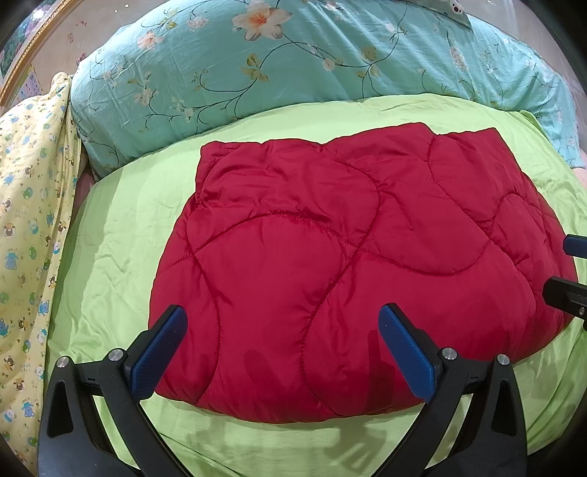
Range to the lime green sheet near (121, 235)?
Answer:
The camera is 36.0 centimetres from the lime green sheet near (121, 235).
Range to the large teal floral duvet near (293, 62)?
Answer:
The camera is 36.6 centimetres from the large teal floral duvet near (293, 62).
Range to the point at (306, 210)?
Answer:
The camera is 18.6 centimetres from the point at (306, 210).
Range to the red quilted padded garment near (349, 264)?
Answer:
The camera is 15.6 centimetres from the red quilted padded garment near (349, 264).
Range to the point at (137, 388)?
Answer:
The camera is 4.9 centimetres from the point at (137, 388).
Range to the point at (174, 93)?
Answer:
The camera is 38.2 centimetres from the point at (174, 93).
